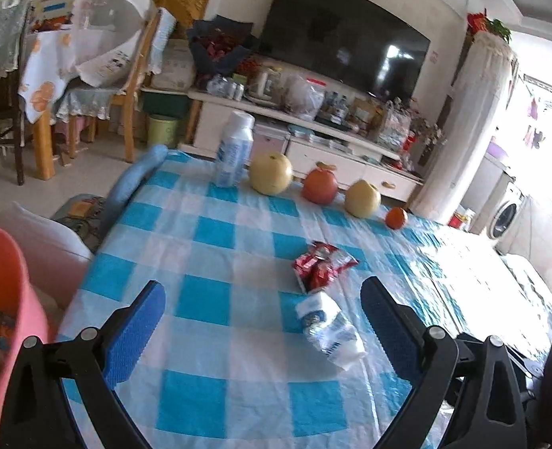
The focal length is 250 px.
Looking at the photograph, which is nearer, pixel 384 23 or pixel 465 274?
pixel 465 274

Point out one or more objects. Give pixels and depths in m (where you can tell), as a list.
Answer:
- crumpled red snack wrapper (322, 266): 0.306 m
- red apple (320, 186): 0.476 m
- upright white bottle (235, 150): 0.399 m
- white bin (47, 240)
- small orange (396, 218): 0.517 m
- blue-and-white checked tablecloth (226, 351): 0.203 m

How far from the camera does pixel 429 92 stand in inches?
60.83

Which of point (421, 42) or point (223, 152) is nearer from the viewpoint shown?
point (223, 152)

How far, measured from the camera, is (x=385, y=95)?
1.531 meters

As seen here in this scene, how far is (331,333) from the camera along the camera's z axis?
0.772 feet

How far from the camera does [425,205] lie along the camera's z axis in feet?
5.724

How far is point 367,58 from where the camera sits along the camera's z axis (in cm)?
135.1

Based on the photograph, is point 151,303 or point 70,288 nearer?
point 151,303

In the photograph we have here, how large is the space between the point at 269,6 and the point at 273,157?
4.748 feet

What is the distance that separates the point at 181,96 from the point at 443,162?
1949mm

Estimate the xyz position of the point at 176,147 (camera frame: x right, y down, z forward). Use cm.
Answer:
(-63.8, -49.2, 142.8)

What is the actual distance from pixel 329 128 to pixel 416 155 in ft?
3.286

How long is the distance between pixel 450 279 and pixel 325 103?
1.485m

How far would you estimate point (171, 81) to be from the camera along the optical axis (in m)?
1.210

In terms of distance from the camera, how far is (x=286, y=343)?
0.231 meters

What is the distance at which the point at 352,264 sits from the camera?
34.3cm

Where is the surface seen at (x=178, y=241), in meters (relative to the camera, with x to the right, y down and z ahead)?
(-0.124, 0.022, 0.294)
